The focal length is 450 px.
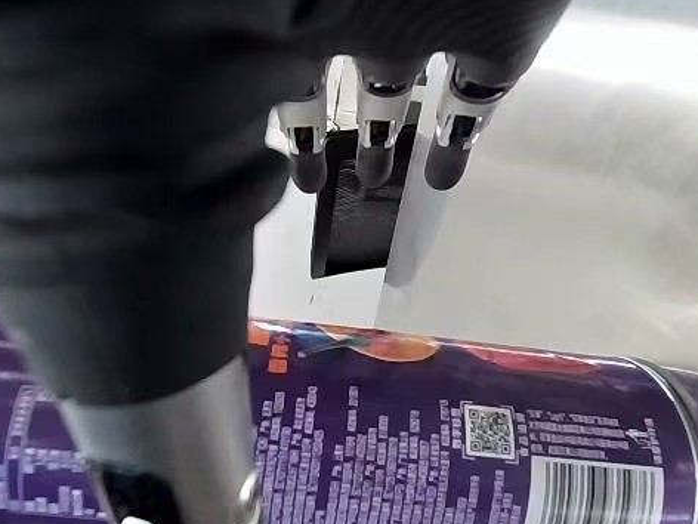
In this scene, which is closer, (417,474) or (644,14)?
(417,474)

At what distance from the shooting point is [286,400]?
99 millimetres

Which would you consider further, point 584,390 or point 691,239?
point 691,239

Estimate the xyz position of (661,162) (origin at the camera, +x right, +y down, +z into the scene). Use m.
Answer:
(0.142, -0.045, 0.222)

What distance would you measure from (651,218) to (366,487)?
0.196 m

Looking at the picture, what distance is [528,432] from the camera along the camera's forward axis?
0.355ft

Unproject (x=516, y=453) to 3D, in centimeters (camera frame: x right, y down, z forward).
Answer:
(3.8, 4.4, 10.6)

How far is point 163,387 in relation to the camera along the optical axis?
0.061 m

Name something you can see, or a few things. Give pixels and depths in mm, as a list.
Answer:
- can (466,446): 104 mm

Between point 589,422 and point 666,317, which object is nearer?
point 589,422

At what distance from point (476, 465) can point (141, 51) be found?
4.03 inches

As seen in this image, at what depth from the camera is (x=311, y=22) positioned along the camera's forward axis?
0.063 metres

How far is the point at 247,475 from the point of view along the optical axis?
76mm

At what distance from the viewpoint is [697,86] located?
0.683ft

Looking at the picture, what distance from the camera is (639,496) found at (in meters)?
0.111

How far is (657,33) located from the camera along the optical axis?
23.0 centimetres

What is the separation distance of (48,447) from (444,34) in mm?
112

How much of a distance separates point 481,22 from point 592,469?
0.327ft
